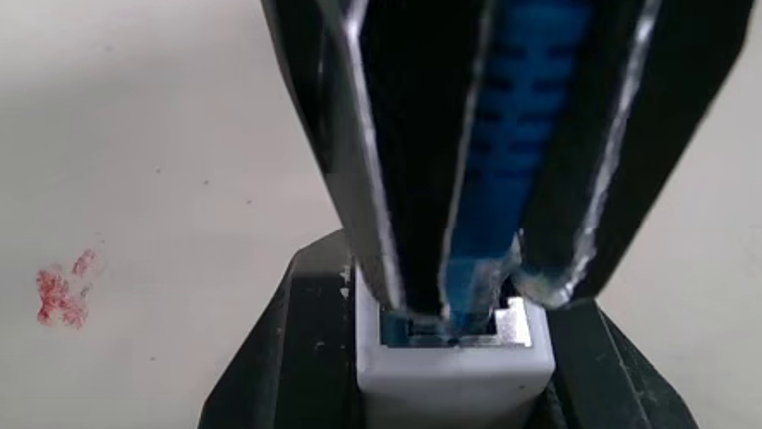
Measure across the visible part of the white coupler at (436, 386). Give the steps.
Actual size ≈ 1.8 cm
Endpoints: (359, 386), (543, 386)
Size in the image = 543 - 359 = 184 px
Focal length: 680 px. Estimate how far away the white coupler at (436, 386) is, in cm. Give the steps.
Distance = focal length × actual size / size in the image = 680 × 1.8 / 184 = 6.7 cm
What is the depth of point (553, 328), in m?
0.071
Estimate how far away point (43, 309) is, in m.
0.107
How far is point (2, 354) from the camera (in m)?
0.103
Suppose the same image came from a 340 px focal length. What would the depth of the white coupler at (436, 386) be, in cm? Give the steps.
Distance = focal length × actual size / size in the image = 340 × 1.8 / 184 = 3.3 cm
